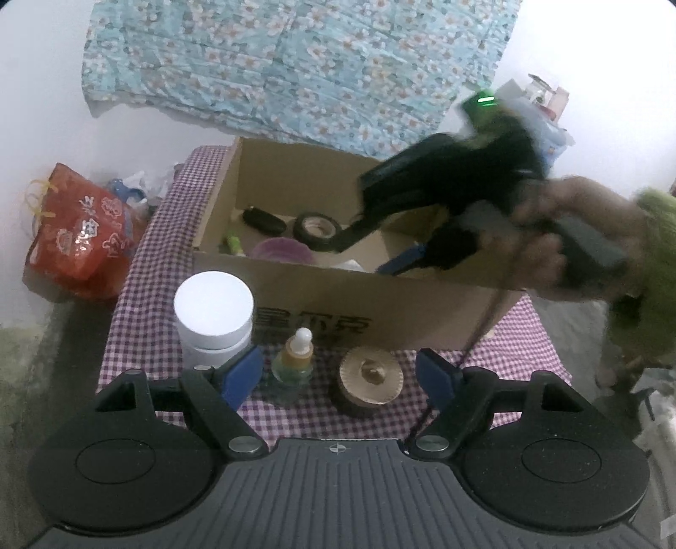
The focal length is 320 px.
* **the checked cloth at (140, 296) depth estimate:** 0.273 m
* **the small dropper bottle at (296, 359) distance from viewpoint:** 0.202 m
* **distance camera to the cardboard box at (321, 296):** 0.241 m
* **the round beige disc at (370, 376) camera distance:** 0.247 m
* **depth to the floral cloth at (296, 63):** 0.767 m
